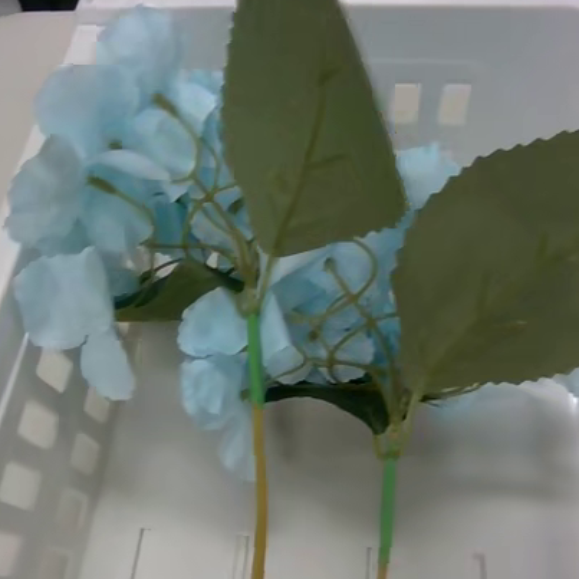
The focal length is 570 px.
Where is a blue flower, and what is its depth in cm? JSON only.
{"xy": [59, 300], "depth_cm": 21.1}
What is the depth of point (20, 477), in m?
0.225
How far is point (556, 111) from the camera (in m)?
0.290
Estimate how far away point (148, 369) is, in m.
0.312
